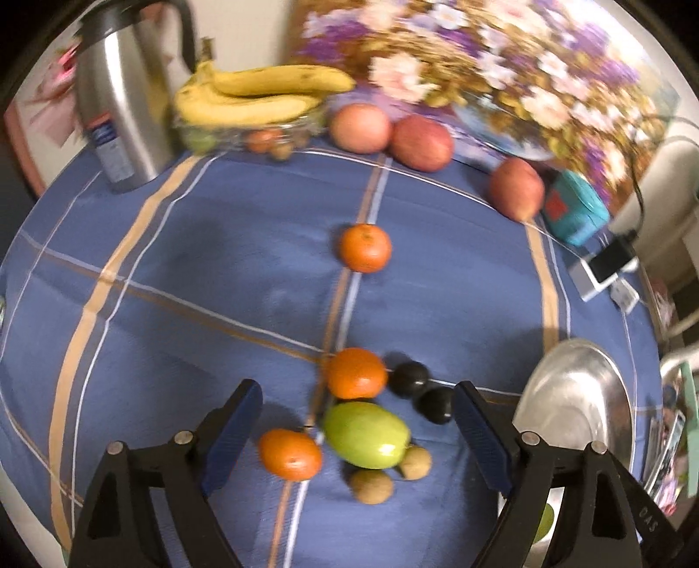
- The smooth orange @ (358, 373) width?
- 0.036m
- Depth to the green fruit @ (367, 436), please.
- 0.132m
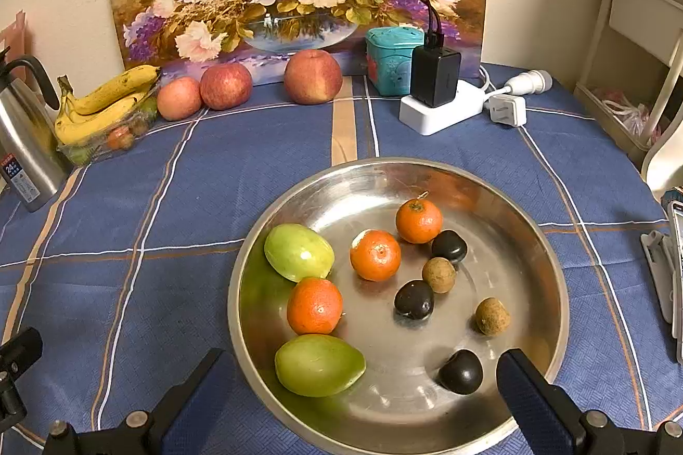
- The dark fruit @ (415, 297) width?
- 0.026m
- Depth to the dark fruit @ (415, 297), please.
- 0.206m
